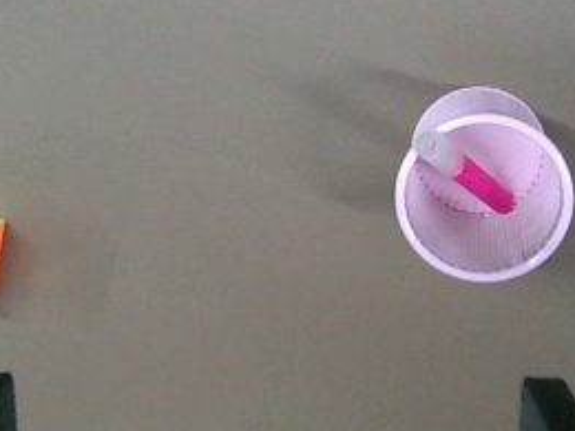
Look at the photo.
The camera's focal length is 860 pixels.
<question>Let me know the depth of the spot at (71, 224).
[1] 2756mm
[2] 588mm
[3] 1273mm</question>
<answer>2</answer>
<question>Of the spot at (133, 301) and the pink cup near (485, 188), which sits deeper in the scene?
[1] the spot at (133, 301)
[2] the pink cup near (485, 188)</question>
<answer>1</answer>
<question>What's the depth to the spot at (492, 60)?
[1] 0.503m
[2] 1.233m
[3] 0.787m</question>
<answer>1</answer>
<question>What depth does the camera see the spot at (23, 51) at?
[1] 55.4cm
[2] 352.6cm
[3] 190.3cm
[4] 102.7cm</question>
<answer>1</answer>
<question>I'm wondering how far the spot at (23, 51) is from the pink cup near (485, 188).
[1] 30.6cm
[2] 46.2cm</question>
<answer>1</answer>
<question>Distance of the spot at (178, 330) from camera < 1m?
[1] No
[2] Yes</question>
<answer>2</answer>
